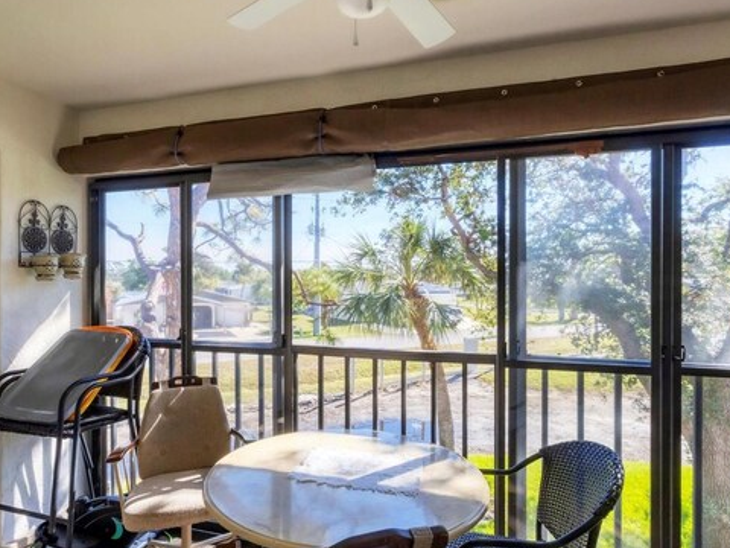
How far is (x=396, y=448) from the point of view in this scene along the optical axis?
7.10 ft

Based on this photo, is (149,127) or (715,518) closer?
(715,518)

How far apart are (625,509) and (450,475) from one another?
41.8 inches

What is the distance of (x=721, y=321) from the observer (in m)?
2.30

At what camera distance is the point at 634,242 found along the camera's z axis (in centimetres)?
237

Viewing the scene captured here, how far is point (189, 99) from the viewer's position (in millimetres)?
2952

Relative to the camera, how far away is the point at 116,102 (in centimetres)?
306

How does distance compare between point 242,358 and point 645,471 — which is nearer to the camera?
point 645,471

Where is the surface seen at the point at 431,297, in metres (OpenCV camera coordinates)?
(0.33, 0.12, 2.67)

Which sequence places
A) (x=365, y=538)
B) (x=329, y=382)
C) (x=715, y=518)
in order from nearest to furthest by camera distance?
(x=365, y=538) < (x=715, y=518) < (x=329, y=382)

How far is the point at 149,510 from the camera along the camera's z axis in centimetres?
210

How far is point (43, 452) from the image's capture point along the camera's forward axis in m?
2.94

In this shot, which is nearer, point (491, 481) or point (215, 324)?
point (491, 481)

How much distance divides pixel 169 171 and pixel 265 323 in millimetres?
1068

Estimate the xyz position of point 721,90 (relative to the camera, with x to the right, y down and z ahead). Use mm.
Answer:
(1325, -683, 2062)

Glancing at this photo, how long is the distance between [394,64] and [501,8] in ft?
2.11

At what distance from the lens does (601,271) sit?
241 cm

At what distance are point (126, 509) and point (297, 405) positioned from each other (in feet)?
3.30

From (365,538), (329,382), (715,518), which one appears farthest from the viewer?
(329,382)

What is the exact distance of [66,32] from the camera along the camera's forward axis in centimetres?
218

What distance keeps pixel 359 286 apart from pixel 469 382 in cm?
72

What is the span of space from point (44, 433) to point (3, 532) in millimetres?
880

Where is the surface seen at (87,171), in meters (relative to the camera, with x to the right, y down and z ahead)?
(-1.60, -0.59, 2.99)
